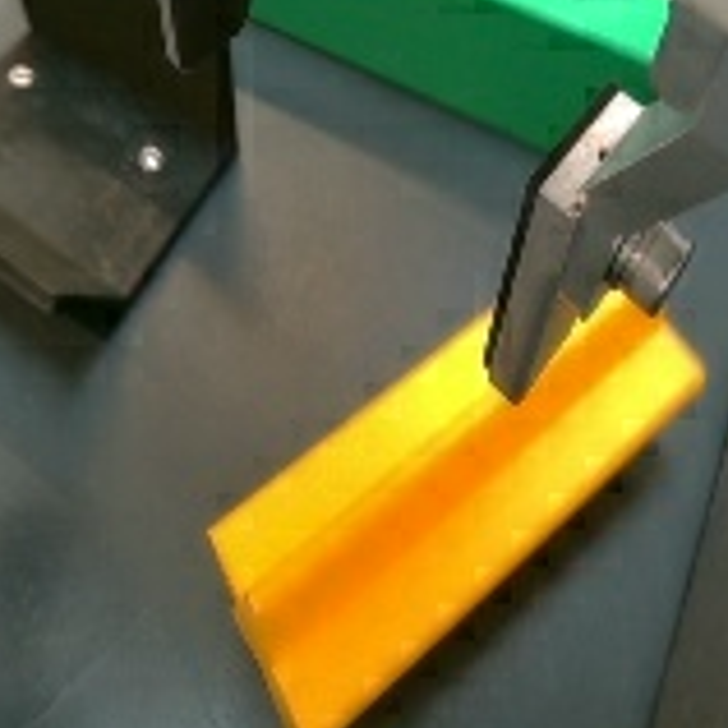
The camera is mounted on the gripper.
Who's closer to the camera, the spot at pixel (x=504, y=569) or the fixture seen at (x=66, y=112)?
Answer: The spot at pixel (x=504, y=569)
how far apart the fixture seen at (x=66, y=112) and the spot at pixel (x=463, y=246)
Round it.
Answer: About 18 centimeters
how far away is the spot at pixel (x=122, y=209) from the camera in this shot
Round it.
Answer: About 28 centimeters
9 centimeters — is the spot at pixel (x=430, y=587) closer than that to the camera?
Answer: No
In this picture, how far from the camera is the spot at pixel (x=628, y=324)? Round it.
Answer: About 23 centimeters
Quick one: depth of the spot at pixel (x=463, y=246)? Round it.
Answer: About 29 centimeters
